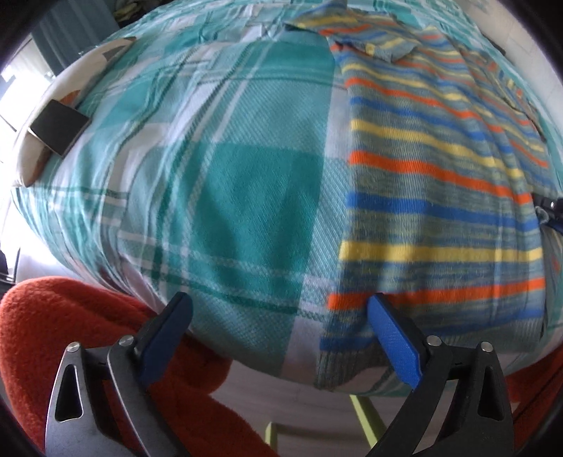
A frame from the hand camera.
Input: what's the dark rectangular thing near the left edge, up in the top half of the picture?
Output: it looks like a phone lying face up with its screen dark.
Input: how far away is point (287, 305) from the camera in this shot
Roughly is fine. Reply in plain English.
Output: From the lens, point (287, 305) is about 111 mm away.
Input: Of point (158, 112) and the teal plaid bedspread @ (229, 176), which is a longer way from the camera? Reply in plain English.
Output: Of point (158, 112) and the teal plaid bedspread @ (229, 176), the one with the larger depth is point (158, 112).
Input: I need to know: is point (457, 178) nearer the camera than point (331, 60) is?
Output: Yes.
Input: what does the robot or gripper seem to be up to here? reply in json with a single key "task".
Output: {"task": "handling or folding a striped cloth on a bed"}
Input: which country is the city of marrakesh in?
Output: marrakesh is in morocco.
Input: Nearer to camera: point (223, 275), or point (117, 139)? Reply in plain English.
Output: Between point (117, 139) and point (223, 275), the nearer to the camera turns out to be point (223, 275).
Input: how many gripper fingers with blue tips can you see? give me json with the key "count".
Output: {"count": 2}
